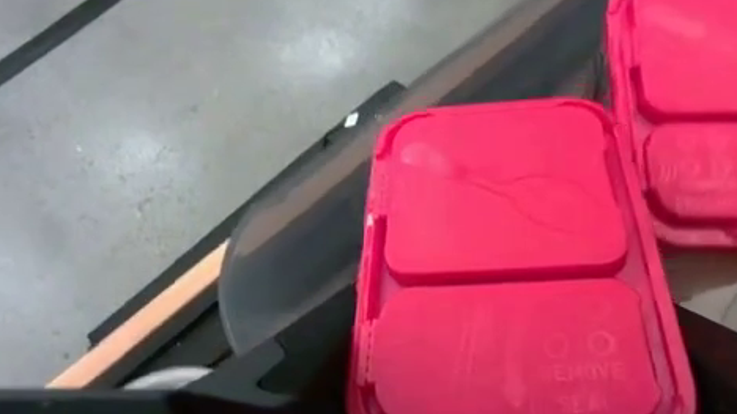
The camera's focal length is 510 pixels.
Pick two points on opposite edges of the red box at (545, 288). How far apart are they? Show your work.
Physical span ≈ 4.7 cm
Edge pixels: (358, 288), (665, 288)
Span in the image = 665 − 358 = 307 px
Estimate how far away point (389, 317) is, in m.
0.076
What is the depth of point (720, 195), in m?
0.099
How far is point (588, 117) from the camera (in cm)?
9.0
